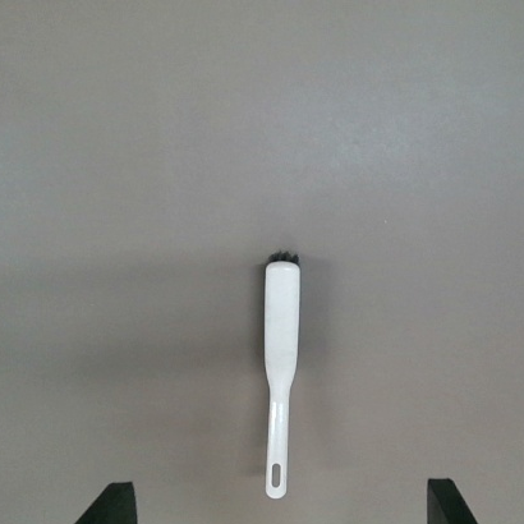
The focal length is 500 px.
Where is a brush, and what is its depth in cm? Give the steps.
Pixel: (277, 345)
Edge pixels: (276, 499), (283, 261)
Size in the image = √((283 − 276)² + (499 − 261)²) = 238 px
Physical size ≈ 27.3 cm
Depth = focal length × physical size ÷ size in the image = 500 × 27.3 ÷ 238 = 57.4 cm
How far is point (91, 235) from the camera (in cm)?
58.2
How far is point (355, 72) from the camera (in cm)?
55.1
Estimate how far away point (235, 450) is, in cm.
65.5
